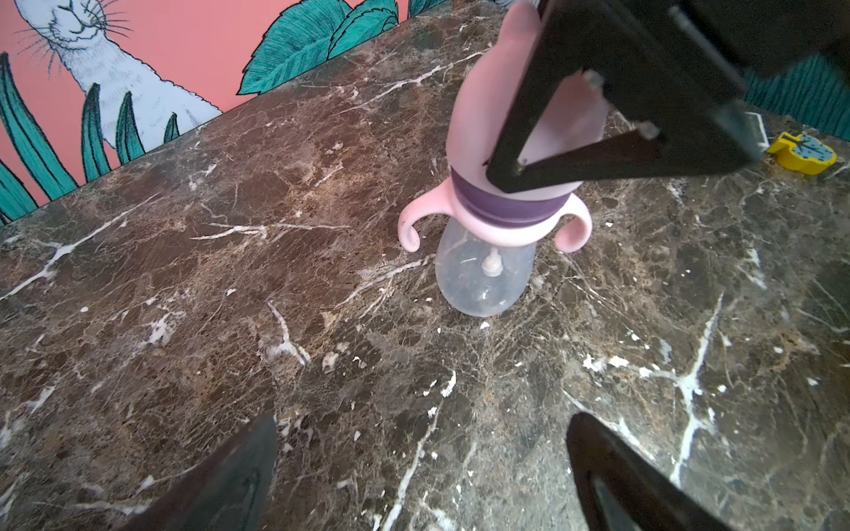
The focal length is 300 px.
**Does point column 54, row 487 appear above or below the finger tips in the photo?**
below

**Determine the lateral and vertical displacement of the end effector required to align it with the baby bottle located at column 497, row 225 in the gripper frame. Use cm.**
right 4.2 cm / up 3.0 cm

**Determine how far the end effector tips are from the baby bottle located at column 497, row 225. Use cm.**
approximately 10.1 cm

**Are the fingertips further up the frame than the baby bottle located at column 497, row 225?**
no

